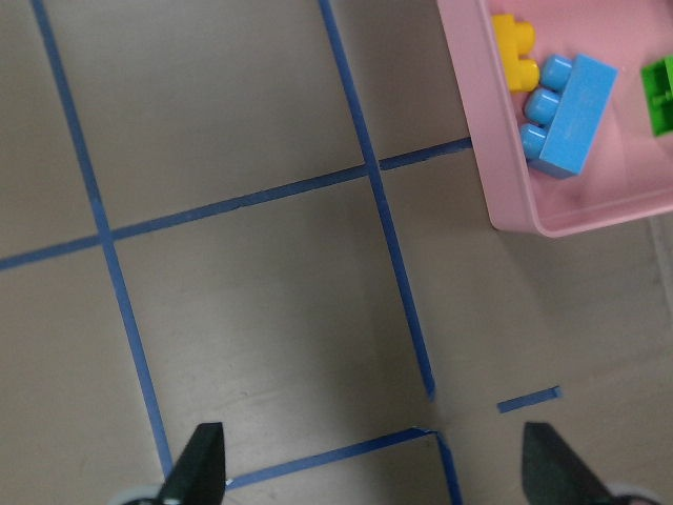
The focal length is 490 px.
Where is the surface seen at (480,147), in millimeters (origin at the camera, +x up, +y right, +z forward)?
(92, 122, 421)

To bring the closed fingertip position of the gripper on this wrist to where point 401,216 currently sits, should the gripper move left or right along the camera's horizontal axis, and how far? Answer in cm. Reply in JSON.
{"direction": "right", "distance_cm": 4.3}

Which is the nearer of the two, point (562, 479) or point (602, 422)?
point (562, 479)

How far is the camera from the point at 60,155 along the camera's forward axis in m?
0.42

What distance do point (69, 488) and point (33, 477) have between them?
0.108ft

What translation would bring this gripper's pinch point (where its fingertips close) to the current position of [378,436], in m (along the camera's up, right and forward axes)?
(-0.105, 0.022, 0.277)

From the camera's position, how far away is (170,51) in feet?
1.40

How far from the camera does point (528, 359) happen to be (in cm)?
44.6

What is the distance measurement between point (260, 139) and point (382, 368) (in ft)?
0.76

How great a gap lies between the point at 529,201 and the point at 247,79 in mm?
259

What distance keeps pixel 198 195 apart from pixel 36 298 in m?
0.16

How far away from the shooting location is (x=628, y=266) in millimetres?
451

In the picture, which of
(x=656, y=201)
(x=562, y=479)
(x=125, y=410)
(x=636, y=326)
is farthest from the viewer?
(x=636, y=326)

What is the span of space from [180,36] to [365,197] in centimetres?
21.4

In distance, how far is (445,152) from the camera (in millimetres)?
440

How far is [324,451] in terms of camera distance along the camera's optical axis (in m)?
0.43

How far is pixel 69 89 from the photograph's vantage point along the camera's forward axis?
420 mm

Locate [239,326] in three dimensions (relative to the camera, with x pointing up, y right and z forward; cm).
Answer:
(-6.3, -8.8, 43.0)

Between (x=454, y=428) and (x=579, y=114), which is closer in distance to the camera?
(x=579, y=114)

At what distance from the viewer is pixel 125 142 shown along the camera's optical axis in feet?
1.39

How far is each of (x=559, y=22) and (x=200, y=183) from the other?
356mm

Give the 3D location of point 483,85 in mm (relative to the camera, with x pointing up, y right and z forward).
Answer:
(130, 111, 375)

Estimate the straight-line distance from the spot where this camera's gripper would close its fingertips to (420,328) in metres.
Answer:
0.29

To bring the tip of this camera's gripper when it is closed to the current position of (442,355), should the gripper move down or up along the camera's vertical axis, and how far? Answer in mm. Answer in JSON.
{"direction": "down", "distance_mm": 33}

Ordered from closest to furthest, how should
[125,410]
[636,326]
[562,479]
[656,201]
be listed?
1. [562,479]
2. [656,201]
3. [125,410]
4. [636,326]

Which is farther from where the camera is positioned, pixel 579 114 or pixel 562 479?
pixel 579 114

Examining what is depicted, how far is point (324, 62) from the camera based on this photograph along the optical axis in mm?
434
